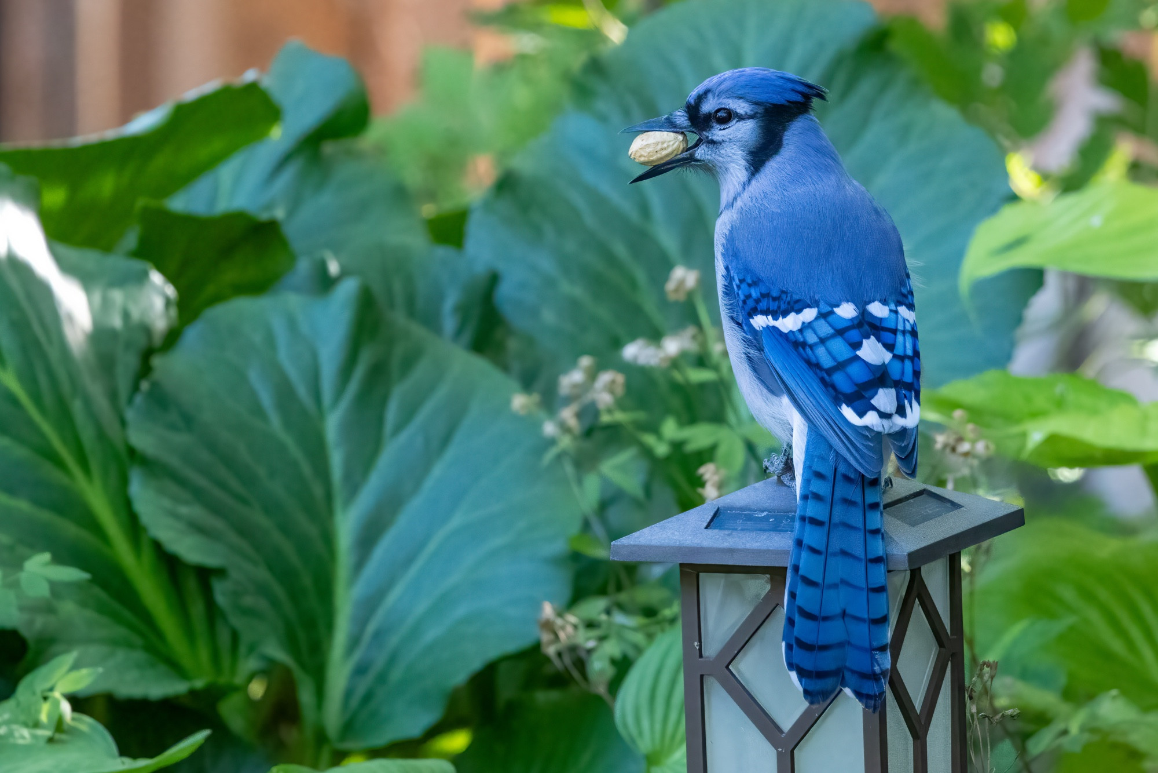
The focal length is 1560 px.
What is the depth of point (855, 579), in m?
0.550
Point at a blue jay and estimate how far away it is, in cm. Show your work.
Position in the image: (814, 354)
Endpoints: (758, 67), (874, 707)
Apparent size = sqrt((874 - 758)**2 + (707 - 67)**2) = 650 px
Physical size ~ 24.8 cm
Depth = focal length * physical size / apparent size = 1560 * 24.8 / 650 = 59.5 cm
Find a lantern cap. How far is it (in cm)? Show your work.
Position in the image: (774, 517)
Endpoints: (611, 544), (1021, 517)
Apparent size = sqrt((1021 - 611)**2 + (544 - 517)**2) = 411 px
Physical size ~ 15.7 cm
Depth = focal length * physical size / apparent size = 1560 * 15.7 / 411 = 59.6 cm
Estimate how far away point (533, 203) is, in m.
0.973
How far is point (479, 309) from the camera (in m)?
0.994
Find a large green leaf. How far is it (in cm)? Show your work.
Position in the image: (351, 502)
Endpoints: (194, 324), (493, 655)
Apparent size = sqrt((493 - 194)**2 + (655 - 324)**2) = 446 px
Physical size ~ 24.6 cm
Depth = focal length * physical size / apparent size = 1560 * 24.6 / 446 = 86.0 cm
